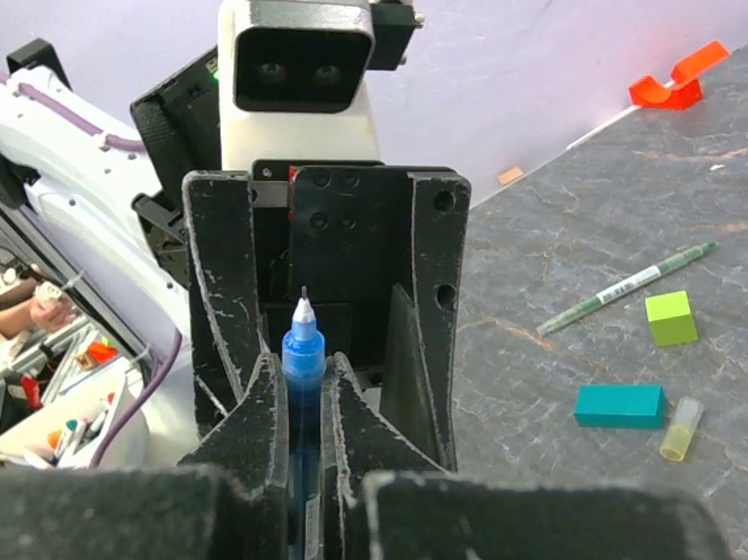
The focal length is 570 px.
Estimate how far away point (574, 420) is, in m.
0.383
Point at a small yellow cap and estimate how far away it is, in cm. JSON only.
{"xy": [680, 428], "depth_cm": 32.6}
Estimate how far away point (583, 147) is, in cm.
65.6
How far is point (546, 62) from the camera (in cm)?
70.2
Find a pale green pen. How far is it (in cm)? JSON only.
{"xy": [627, 286], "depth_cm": 44.0}
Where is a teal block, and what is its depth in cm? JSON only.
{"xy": [618, 404], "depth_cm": 35.8}
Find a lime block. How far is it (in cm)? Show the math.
Location: (671, 318)
Endpoints: (665, 294), (676, 344)
Apparent span = √((676 − 665)² + (344 − 294)²) = 51 px
Actual span ≈ 3.4 cm
Depth = focal length × actual span / apparent span = 570 × 3.4 / 51 = 38.0 cm
